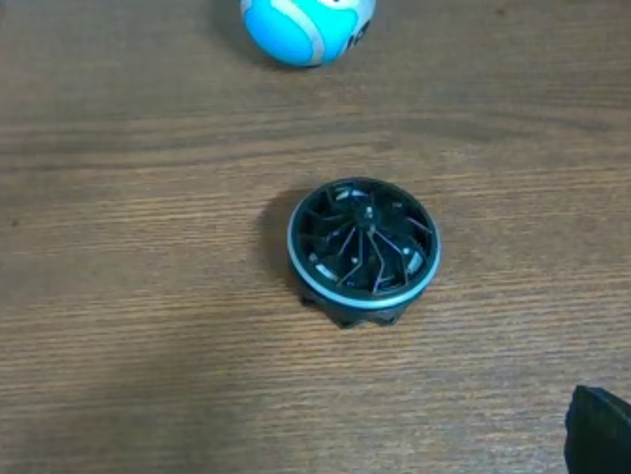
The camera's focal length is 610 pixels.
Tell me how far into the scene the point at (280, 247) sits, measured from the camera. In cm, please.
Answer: 23.6 centimetres.
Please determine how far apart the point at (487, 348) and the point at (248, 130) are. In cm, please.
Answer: 13.1 centimetres.
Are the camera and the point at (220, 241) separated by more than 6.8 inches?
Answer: Yes.
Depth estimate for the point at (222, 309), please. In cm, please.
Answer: 22.0 centimetres.
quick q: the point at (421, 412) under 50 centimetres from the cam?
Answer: Yes.
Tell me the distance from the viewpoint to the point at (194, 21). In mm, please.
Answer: 306 millimetres.
